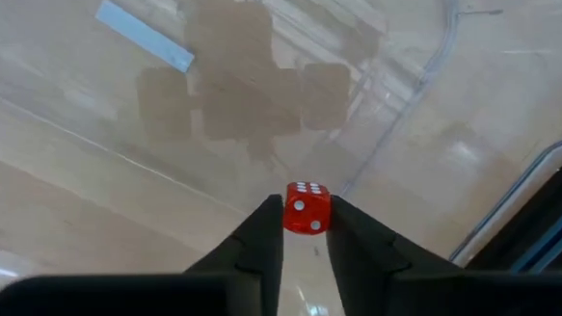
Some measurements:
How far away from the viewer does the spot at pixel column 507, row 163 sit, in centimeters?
Somewhere near 18 cm.

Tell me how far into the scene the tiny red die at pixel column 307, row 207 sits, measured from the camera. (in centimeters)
Around 10 cm.

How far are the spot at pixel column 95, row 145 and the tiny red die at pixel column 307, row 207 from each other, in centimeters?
Just about 11 cm.

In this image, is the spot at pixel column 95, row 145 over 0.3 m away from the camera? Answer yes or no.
no

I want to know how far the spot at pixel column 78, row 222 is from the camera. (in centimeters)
That's 16 cm.

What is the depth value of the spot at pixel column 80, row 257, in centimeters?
Its depth is about 17 cm.

